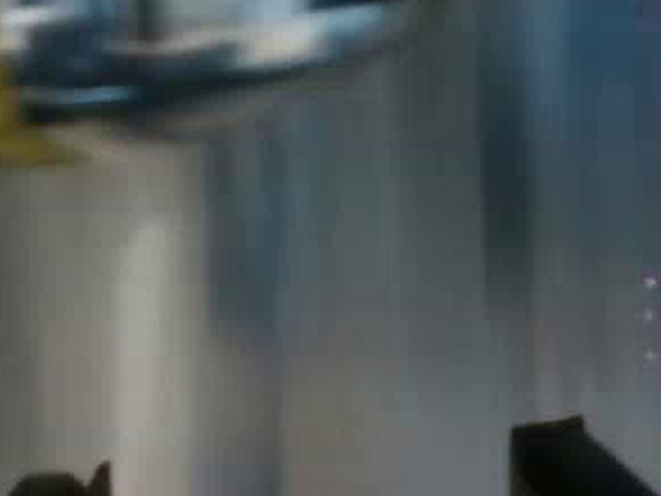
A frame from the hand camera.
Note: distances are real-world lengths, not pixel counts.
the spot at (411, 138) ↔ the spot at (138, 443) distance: 0.050 m
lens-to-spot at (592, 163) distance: 0.163 m
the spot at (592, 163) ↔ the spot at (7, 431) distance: 0.077 m
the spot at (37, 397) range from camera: 0.166 m
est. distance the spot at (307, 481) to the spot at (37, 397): 0.034 m
